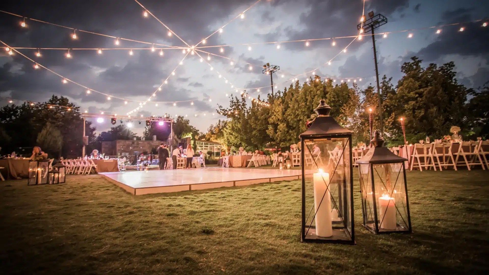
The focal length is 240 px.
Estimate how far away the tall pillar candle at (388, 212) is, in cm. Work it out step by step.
Edges: (386, 194), (388, 230)
Real span ≈ 28.2 cm
Span in pixels = √((388 − 386)² + (230 − 194)²) = 36 px
Distance = focal length × real span / span in pixels = 240 × 28.2 / 36 = 188.0 cm
